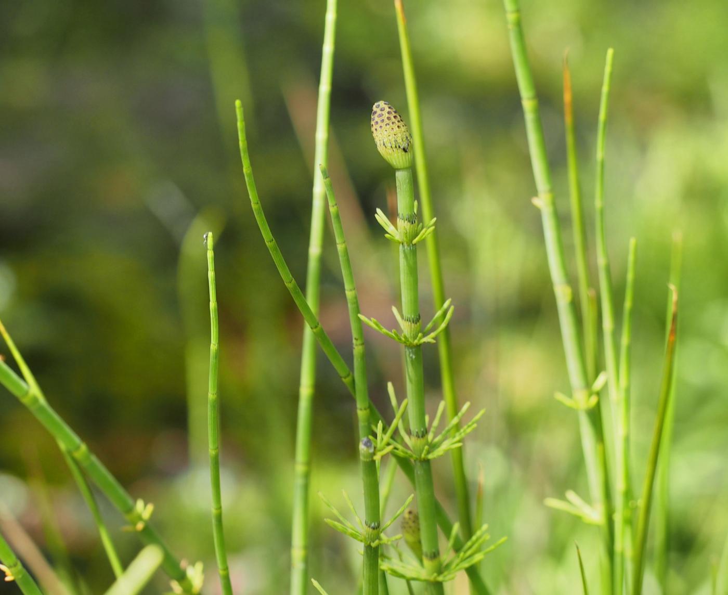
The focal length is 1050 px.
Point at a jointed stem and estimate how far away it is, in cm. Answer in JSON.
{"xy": [623, 438], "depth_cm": 33.5}
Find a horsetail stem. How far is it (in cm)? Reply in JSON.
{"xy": [415, 378], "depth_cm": 27.0}
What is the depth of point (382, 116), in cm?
26.0
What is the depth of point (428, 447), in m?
0.278
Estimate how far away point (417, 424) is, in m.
0.274
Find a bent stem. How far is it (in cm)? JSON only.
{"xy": [359, 396], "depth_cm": 27.8}
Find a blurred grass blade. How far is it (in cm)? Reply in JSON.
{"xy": [667, 438], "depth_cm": 37.5}
